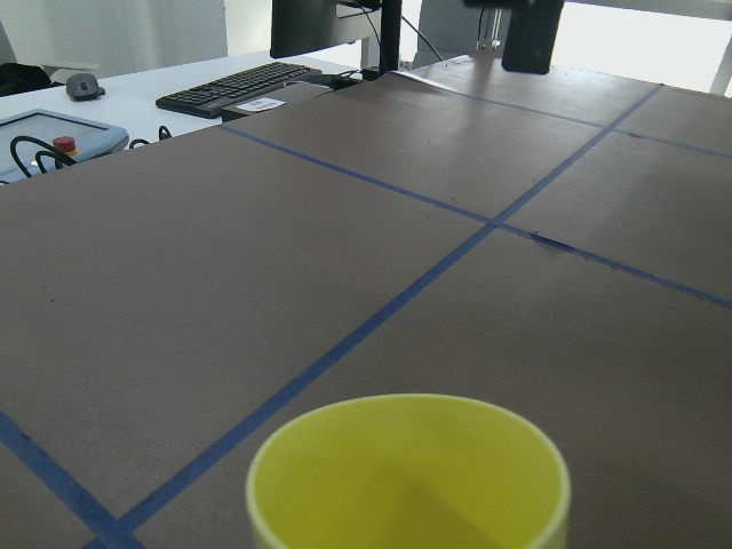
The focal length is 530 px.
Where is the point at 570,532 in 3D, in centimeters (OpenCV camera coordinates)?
(9.6, 12.0, 24.9)

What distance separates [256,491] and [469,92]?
2.958 ft

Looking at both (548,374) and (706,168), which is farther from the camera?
(706,168)

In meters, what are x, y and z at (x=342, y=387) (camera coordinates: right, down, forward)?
(-0.014, 0.066, 0.319)

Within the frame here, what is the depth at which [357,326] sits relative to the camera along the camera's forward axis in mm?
368

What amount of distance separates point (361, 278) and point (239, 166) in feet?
0.836

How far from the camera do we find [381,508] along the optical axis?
0.510 ft

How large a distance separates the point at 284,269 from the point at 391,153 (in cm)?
28.7

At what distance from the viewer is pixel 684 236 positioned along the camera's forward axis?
0.514 meters

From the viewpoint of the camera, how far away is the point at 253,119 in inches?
28.71

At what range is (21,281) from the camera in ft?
1.281

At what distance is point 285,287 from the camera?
0.402 m

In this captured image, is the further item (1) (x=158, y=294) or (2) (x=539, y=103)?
(2) (x=539, y=103)

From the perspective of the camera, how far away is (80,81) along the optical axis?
1.042m

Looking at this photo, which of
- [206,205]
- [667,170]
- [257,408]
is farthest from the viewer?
[667,170]

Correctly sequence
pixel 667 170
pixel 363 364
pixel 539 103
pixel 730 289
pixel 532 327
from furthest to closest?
pixel 539 103 > pixel 667 170 > pixel 730 289 > pixel 532 327 > pixel 363 364

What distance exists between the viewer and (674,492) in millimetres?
270

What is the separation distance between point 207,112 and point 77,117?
228mm

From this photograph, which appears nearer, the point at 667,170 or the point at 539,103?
the point at 667,170

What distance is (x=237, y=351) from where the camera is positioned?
34.0 cm

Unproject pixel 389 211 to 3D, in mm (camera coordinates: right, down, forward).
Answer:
(23, -65, 522)

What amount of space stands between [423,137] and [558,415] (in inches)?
19.02

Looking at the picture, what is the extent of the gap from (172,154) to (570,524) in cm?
54.2
